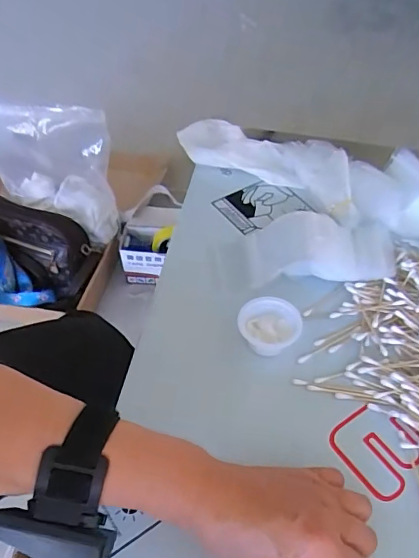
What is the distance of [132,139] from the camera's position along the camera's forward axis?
57.46 inches

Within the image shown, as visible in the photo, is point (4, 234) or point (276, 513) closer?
point (276, 513)

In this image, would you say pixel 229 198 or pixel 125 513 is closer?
pixel 125 513

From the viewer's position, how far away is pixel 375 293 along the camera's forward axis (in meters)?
0.441

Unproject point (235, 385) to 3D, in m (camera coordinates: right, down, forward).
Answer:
(0.023, 0.091, 0.381)

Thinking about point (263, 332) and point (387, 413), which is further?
point (263, 332)

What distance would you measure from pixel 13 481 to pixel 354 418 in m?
0.255

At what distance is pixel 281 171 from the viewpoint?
1.884 feet

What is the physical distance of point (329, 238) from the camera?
457mm

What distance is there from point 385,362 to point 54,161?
77.2 cm

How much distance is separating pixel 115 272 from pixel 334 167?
655 millimetres

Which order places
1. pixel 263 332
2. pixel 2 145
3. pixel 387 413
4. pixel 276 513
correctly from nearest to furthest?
pixel 276 513 → pixel 387 413 → pixel 263 332 → pixel 2 145

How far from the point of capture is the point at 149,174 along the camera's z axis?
1270 mm

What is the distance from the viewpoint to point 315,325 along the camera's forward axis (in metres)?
0.426

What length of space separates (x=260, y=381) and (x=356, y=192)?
261mm

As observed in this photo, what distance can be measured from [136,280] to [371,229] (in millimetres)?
663

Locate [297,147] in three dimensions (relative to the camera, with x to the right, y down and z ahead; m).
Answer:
(0.106, -0.150, 0.577)

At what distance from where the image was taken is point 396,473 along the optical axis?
1.091ft

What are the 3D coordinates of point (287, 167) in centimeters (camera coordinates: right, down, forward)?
(9.5, -12.6, 57.5)

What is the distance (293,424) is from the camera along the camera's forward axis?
0.362 metres

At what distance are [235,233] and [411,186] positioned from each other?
19.3 centimetres

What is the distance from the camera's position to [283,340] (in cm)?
38.9

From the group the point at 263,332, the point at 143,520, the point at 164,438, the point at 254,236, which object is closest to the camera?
the point at 164,438
